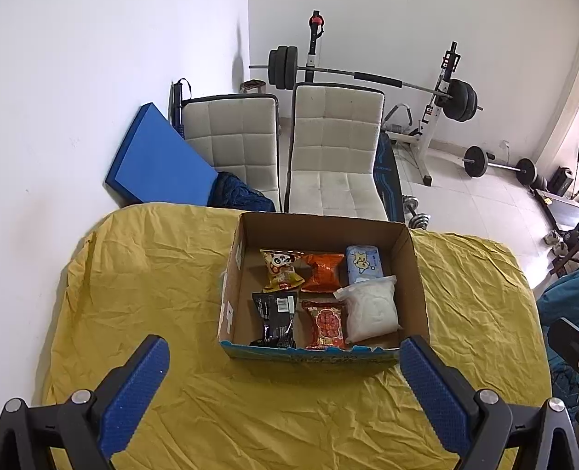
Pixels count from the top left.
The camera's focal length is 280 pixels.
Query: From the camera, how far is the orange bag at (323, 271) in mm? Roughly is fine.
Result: 498 millimetres
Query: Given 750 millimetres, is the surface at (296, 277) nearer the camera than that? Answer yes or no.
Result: Yes
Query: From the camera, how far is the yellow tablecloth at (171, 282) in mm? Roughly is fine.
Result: 515 millimetres
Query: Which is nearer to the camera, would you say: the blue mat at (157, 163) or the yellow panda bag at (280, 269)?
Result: The yellow panda bag
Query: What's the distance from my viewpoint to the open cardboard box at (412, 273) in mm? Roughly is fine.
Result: 461 millimetres
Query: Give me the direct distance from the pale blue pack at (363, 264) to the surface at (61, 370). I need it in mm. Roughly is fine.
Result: 625 millimetres
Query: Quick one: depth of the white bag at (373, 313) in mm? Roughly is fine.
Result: 440 millimetres
